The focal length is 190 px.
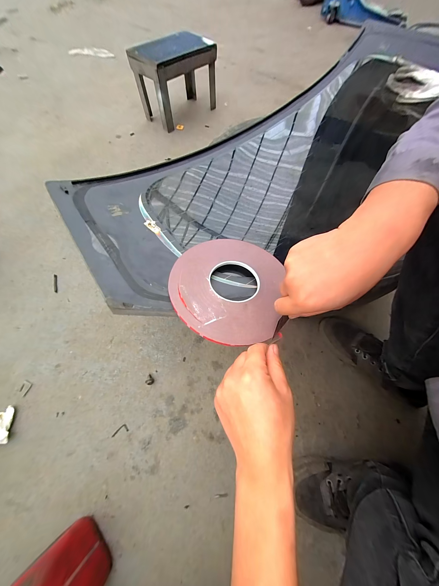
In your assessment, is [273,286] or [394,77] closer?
[273,286]

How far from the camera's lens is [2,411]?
17.02 inches

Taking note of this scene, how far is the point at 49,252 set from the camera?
2.035 ft

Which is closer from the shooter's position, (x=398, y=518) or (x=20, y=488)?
(x=398, y=518)

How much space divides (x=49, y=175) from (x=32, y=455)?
0.927m

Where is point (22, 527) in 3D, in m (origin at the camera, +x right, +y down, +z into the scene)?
(-0.378, 0.449, 0.368)

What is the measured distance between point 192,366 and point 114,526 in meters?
0.321

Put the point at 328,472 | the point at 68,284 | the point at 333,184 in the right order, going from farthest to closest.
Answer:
the point at 68,284 → the point at 333,184 → the point at 328,472

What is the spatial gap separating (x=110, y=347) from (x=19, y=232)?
1.741ft

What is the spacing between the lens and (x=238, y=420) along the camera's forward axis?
0.623 feet

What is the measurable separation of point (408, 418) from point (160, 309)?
62.6 centimetres

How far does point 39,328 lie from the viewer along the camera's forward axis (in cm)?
52.1

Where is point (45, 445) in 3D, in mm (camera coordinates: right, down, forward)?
(-381, 335, 420)

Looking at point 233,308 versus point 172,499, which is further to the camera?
point 172,499

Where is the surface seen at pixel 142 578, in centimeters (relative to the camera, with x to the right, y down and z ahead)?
(-13.9, 51.7, 34.7)

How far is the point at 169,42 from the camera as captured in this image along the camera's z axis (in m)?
0.734

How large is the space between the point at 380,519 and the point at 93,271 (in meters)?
0.419

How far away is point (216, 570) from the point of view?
1.150 ft

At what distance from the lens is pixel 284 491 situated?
0.157m

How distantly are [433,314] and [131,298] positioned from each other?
1.361ft

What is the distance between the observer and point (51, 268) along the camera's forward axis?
0.594m

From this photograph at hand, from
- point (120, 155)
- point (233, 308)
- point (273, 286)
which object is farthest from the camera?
point (120, 155)

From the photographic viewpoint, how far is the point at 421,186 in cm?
17.3
